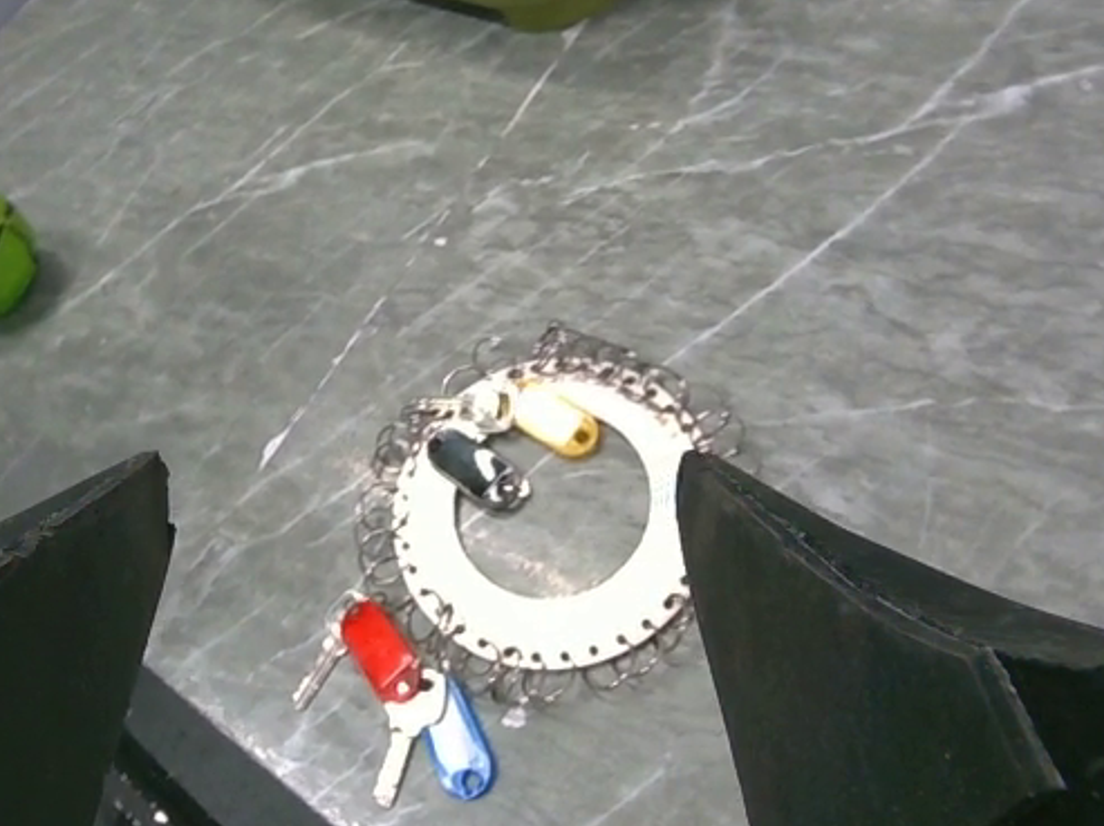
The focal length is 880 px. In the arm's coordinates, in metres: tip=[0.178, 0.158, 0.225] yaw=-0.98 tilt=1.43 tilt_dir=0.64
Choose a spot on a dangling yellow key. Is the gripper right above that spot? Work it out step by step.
Dangling yellow key: pixel (547, 415)
Where the gripper would land: (629, 705)
Gap right in the image ≈ -0.024 m
Gap up in the image ≈ 0.123 m
Image right, in the arm's axes = (cos(yaw), sin(yaw)) = (cos(-0.98), sin(-0.98)) = (0.557, -0.830)
Image up, in the arm's axes = (-sin(yaw), cos(yaw)) = (0.830, 0.557)
Move = gap right × image right + gap up × image up = -0.024 × (0.557, -0.830) + 0.123 × (0.830, 0.557) = (0.089, 0.088) m
New position = tip + move = (0.178, 0.158) + (0.089, 0.088) = (0.267, 0.246) m
Length of the move = √(0.089² + 0.088²) = 0.125 m
Lined up (within 0.02 m)? 0.125 ≥ 0.02, so no
